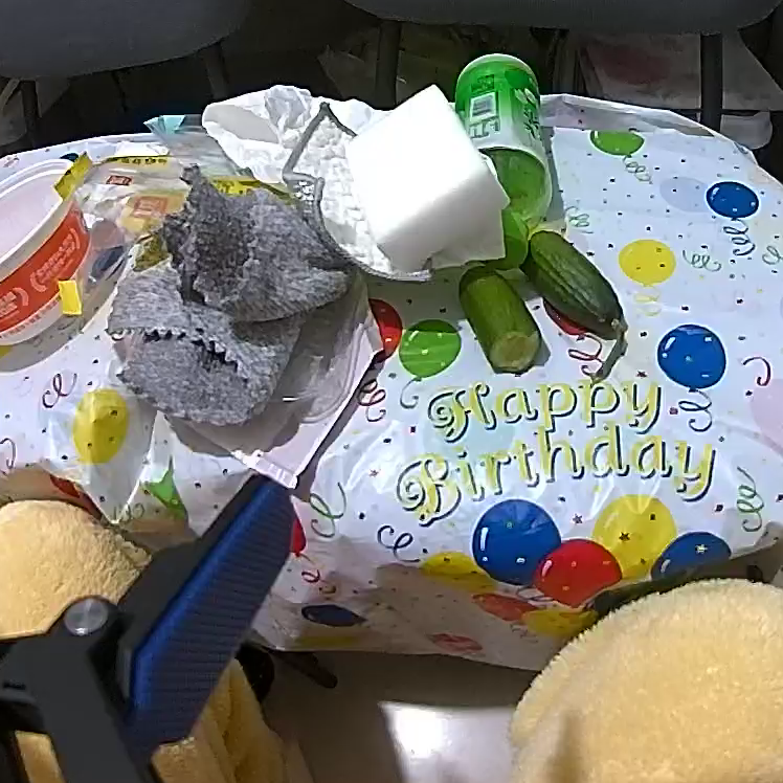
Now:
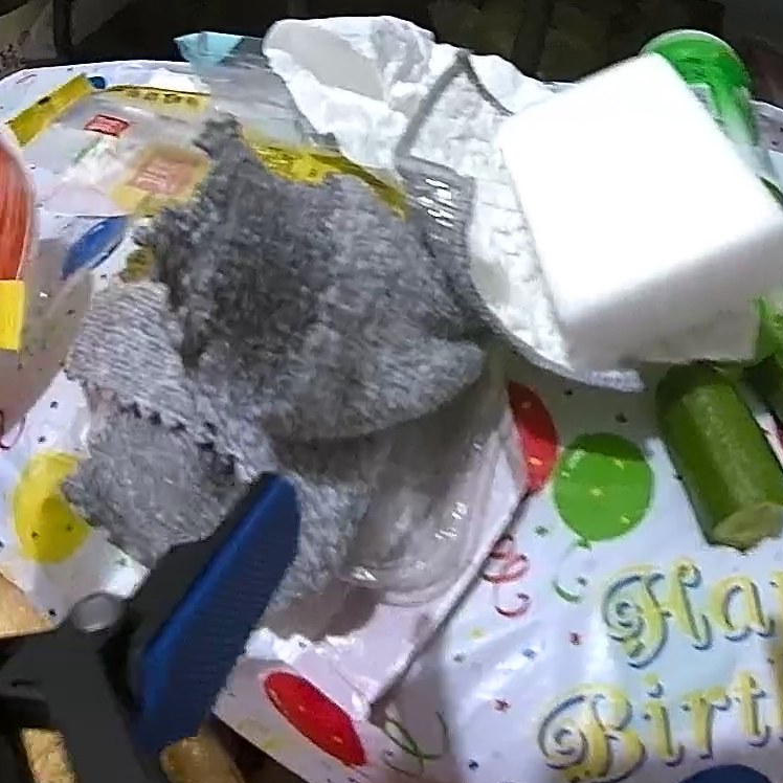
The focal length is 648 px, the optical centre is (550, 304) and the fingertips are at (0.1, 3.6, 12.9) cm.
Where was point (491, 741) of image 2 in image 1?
[370, 498]
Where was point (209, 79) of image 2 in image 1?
[169, 144]
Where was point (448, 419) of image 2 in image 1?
[331, 315]
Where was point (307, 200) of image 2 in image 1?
[238, 202]
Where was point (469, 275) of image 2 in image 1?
[326, 229]
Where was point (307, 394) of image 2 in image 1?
[245, 289]
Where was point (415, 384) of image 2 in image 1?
[303, 288]
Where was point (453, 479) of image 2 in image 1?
[338, 351]
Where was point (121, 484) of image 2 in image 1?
[150, 377]
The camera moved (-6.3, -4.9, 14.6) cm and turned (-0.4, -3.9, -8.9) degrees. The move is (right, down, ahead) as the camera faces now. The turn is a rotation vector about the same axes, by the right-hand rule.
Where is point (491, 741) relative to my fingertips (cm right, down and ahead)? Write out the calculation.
Match in image 1: (370, 498)
Lens distortion: too large to triangulate
Estimated depth ≈ 15.6 cm
Right of the camera ≈ -1.7 cm
Down from the camera ≈ 12.7 cm
From the fingertips = (right, down, depth) − fingertips = (-1.7, 12.7, 15.6) − (0.1, 3.6, 12.9) = (-1.8, 9.1, 2.7) cm
Would the fingertips close on that exact spot? no
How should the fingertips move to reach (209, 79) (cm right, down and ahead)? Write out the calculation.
Match in image 1: (169, 144)
Lens distortion: too large to triangulate
Estimated depth ≈ 21.6 cm
Right of the camera ≈ -13.3 cm
Down from the camera ≈ -8.8 cm
From the fingertips = (right, down, depth) − fingertips = (-13.3, -8.8, 21.6) − (0.1, 3.6, 12.9) = (-13.4, -12.4, 8.7) cm
Would the fingertips close on that exact spot? no
